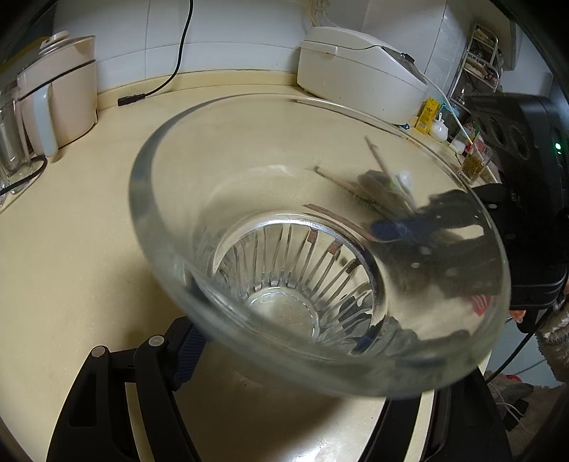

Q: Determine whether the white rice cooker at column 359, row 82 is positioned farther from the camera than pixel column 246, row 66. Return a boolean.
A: False
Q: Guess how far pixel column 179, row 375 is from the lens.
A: ~6.4 cm
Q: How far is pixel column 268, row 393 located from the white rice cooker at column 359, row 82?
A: ~50.7 cm
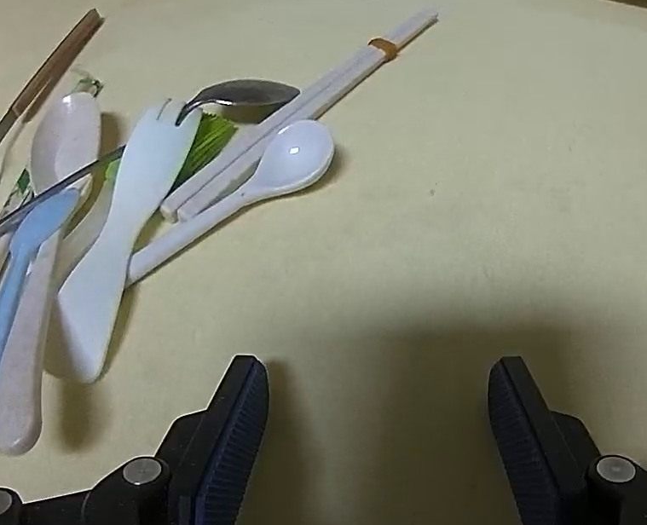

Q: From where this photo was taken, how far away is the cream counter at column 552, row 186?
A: ~17.2 cm
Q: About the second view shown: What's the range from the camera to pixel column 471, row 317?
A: ~14.2 cm
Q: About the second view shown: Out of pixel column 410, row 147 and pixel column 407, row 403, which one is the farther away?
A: Pixel column 410, row 147
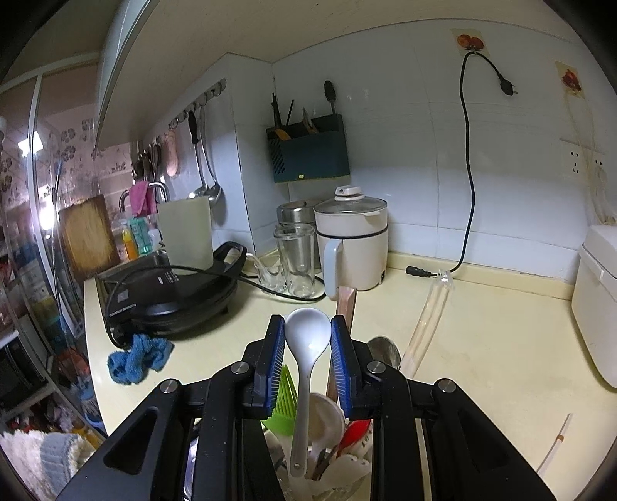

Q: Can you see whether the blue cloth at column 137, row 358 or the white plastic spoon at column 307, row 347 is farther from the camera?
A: The blue cloth
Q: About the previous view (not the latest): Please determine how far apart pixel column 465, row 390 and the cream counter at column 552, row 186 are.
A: ~8.7 cm
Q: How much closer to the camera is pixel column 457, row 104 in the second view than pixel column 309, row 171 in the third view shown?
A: 36.7 cm
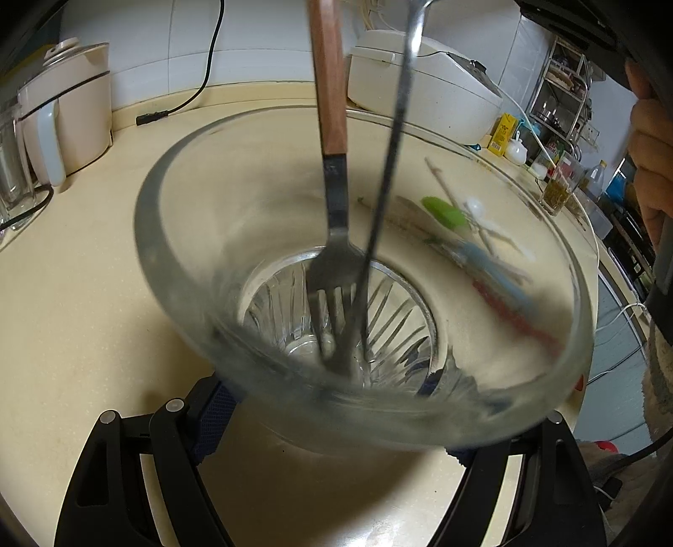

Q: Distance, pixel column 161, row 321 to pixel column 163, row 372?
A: ~3.1 cm
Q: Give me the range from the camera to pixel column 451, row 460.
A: ~10.0 cm
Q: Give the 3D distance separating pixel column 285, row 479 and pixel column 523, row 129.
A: ~96.0 cm
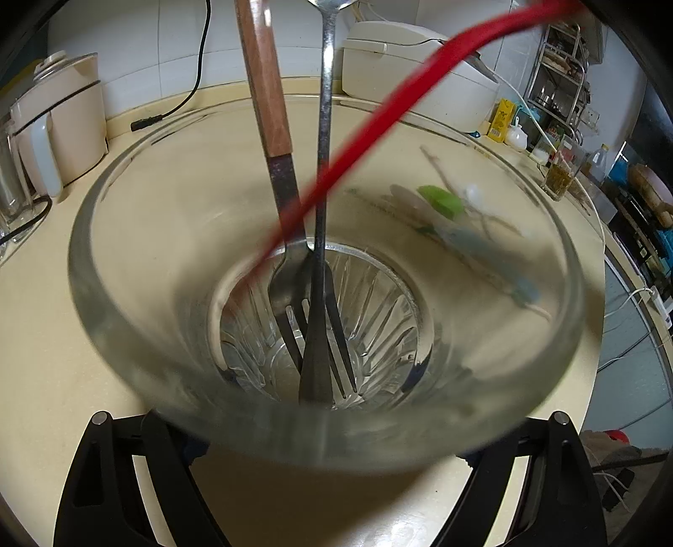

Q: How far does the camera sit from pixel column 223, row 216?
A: ~18.4 cm
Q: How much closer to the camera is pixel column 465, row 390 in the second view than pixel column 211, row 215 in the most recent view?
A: 5.4 cm
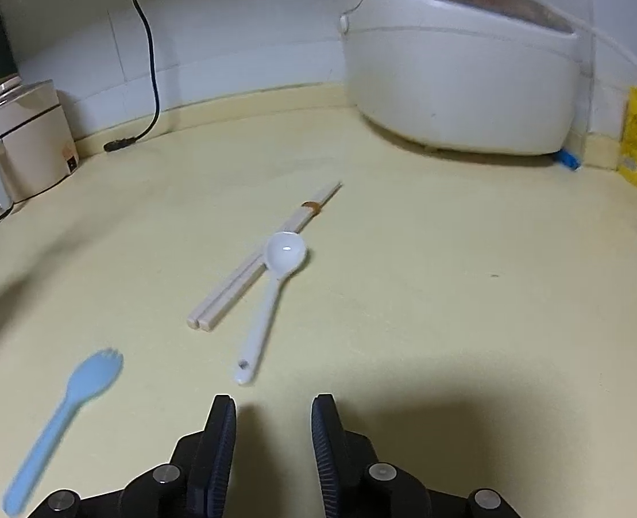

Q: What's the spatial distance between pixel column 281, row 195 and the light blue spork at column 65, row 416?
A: ~23.0 cm
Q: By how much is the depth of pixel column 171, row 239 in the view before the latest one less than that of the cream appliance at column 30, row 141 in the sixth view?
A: 25.0 cm
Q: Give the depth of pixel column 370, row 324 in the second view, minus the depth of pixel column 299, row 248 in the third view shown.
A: -43.2 cm
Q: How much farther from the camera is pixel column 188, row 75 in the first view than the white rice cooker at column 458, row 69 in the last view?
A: 11.2 cm
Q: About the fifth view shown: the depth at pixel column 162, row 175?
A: ~21.5 cm
